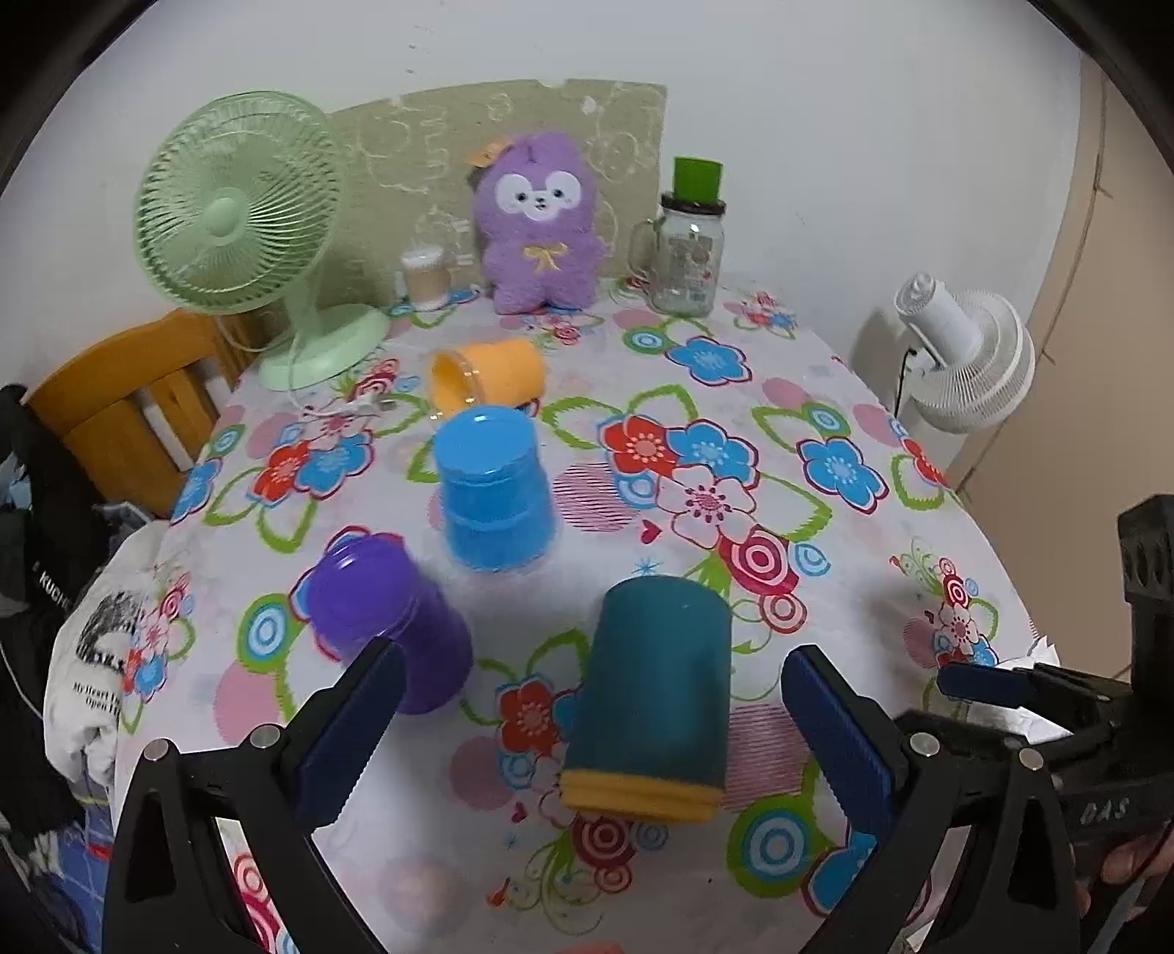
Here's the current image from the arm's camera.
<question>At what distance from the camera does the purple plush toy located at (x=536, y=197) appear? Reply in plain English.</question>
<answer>397 mm.</answer>
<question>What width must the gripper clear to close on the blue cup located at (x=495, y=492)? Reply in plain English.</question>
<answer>I'd say 57 mm.</answer>
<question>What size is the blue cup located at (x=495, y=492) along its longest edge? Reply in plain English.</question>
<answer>around 91 mm</answer>
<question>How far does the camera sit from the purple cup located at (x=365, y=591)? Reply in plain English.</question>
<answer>It's roughly 164 mm from the lens.</answer>
